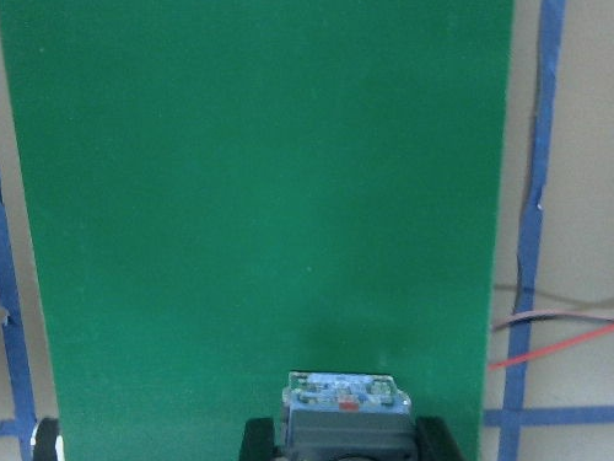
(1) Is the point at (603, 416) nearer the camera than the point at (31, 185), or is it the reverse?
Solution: The point at (31, 185) is closer.
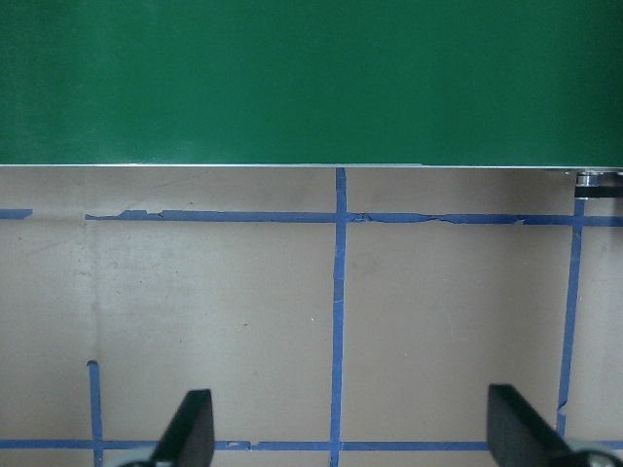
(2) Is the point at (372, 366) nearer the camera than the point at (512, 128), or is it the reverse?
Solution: The point at (512, 128) is closer.
